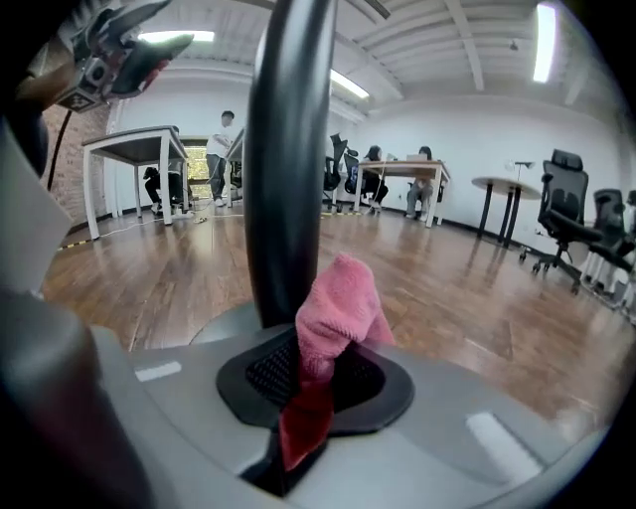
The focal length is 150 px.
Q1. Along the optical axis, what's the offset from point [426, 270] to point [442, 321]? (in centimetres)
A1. -21.7

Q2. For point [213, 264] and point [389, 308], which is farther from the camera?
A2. point [213, 264]

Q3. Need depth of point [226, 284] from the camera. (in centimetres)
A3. 32.1

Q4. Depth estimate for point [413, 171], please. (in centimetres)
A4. 165.0

